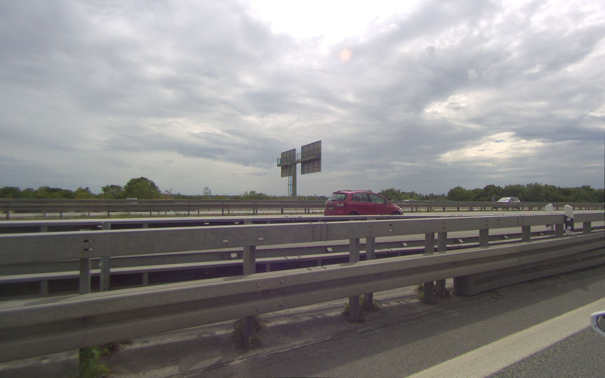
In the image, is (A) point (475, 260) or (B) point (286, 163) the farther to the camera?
(B) point (286, 163)

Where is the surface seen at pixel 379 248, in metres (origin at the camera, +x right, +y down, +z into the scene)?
(1.05, 0.78, 4.36)

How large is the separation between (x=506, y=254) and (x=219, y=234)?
4393mm

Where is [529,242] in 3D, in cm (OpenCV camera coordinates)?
(365, 80, 503)

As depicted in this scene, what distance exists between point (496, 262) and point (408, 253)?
4.06 feet

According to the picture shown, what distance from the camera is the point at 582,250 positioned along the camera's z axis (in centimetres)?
645

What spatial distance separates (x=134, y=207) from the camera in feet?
54.7

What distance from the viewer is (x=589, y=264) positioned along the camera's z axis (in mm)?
6808

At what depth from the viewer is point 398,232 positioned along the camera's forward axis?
3.83 m

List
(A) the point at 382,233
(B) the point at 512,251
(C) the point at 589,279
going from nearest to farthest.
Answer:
1. (A) the point at 382,233
2. (B) the point at 512,251
3. (C) the point at 589,279

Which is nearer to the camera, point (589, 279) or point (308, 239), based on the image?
point (308, 239)

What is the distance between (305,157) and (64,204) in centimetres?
3284

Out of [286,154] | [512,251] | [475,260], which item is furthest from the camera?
[286,154]

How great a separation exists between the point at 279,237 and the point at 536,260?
543 centimetres

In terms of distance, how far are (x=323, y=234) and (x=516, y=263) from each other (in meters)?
4.07

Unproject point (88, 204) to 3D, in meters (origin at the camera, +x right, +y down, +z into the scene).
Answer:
(-10.99, 0.65, 15.74)

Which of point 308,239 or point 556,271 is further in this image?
point 556,271

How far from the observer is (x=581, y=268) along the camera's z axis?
6.33 m

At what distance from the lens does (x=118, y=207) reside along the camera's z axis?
53.7 feet

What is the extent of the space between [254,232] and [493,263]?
11.9ft

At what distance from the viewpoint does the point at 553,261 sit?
6070 mm

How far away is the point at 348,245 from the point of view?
12.1 feet

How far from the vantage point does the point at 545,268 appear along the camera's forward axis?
5.66 metres
